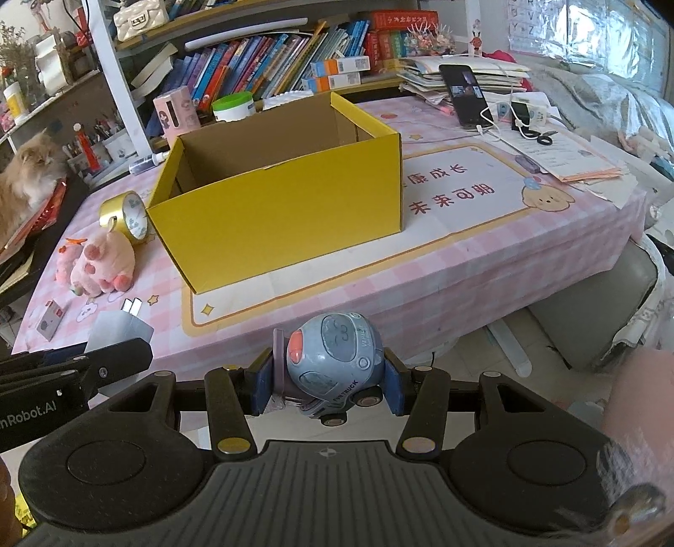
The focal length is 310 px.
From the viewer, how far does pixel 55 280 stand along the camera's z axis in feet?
1.353

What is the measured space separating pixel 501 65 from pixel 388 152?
57.7 cm

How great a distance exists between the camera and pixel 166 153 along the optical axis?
2.098ft

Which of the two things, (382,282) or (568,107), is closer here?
(382,282)

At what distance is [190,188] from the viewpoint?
401mm

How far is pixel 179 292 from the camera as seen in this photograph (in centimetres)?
33.6

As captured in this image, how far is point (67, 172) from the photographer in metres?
0.597

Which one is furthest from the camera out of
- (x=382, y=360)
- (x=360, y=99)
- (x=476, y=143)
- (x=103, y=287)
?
(x=360, y=99)

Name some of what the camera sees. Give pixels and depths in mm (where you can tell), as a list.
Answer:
- round blue-grey toy truck (333, 366): 113 mm
- phone (464, 95): 510 mm
- cat (25, 181)

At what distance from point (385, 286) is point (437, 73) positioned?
1.783ft

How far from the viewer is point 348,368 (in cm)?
11.3

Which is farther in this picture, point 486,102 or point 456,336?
point 486,102

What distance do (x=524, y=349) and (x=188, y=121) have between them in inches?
48.76

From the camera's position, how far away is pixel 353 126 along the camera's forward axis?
36.4 centimetres

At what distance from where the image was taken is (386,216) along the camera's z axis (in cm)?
32.6

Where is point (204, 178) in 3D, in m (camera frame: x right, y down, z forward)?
(-0.184, -0.157, 0.442)

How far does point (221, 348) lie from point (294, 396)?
189mm

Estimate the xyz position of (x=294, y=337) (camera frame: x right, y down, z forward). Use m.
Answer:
(-0.012, 0.023, 0.126)
